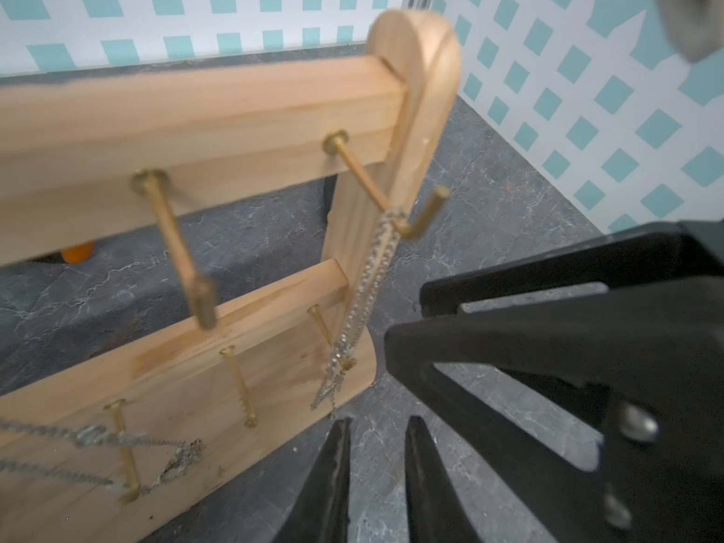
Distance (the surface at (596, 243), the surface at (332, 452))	9.3 cm
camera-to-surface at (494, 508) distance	19.9 cm
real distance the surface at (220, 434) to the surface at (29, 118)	17.2 cm
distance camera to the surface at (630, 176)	36.8 cm
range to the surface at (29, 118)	5.0 cm
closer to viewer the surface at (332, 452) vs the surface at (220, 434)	The surface at (332, 452)
